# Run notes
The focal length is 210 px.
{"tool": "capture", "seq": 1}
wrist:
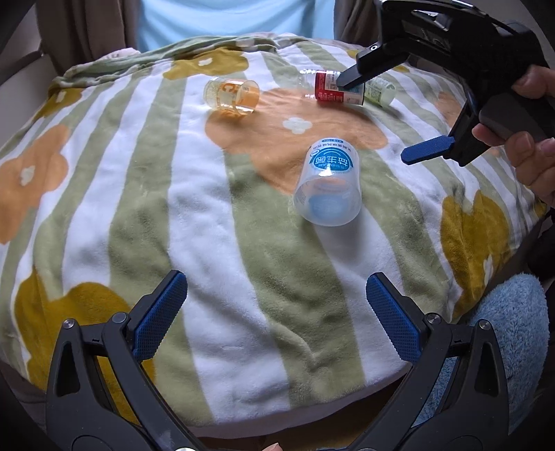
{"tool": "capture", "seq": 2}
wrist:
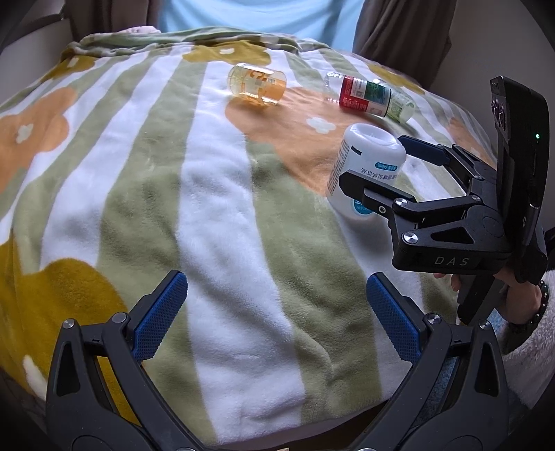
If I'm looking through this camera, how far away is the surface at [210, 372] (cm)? 10.1
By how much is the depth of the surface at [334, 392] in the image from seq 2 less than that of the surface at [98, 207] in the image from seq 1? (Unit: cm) 7.5
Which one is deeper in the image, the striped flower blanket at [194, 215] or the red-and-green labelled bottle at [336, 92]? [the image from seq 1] red-and-green labelled bottle
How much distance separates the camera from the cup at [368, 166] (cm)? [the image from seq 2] 14.3
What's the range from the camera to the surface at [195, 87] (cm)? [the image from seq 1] 36.1
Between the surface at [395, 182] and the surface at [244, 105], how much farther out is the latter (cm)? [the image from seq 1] 6.3
